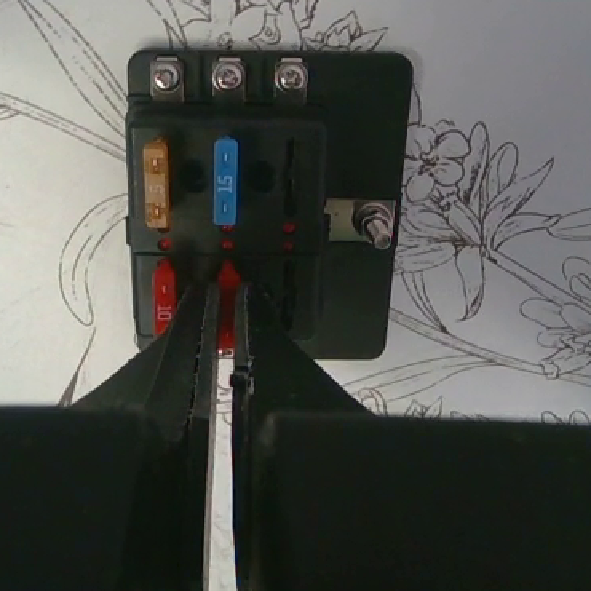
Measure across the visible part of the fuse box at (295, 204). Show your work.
Real size: about 6.9 cm
Edges: (130, 201), (398, 206)
Size in pixels = sqrt((398 - 130)^2 + (206 - 201)^2) = 268 px
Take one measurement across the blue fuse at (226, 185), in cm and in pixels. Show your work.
Real size: about 2.0 cm
Edges: (226, 136), (226, 226)
Size in pixels = 226 - 136 = 90 px
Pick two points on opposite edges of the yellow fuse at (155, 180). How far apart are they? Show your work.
Real size: about 2.0 cm
Edges: (155, 139), (157, 229)
Size in pixels = sqrt((157 - 155)^2 + (229 - 139)^2) = 90 px
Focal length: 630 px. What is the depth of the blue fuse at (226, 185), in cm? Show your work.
Depth = focal length * real size / size in pixels = 630 * 2.0 / 90 = 14.0 cm
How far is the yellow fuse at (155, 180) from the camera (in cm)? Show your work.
Depth = focal length * real size / size in pixels = 630 * 2.0 / 90 = 14.0 cm
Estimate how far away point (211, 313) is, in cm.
11.9
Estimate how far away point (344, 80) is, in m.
0.154
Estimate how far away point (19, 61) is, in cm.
15.9
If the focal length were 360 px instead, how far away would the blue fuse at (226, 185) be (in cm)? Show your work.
Depth = focal length * real size / size in pixels = 360 * 2.0 / 90 = 8.0 cm
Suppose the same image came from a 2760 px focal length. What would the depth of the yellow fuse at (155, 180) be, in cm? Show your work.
Depth = focal length * real size / size in pixels = 2760 * 2.0 / 90 = 61.3 cm
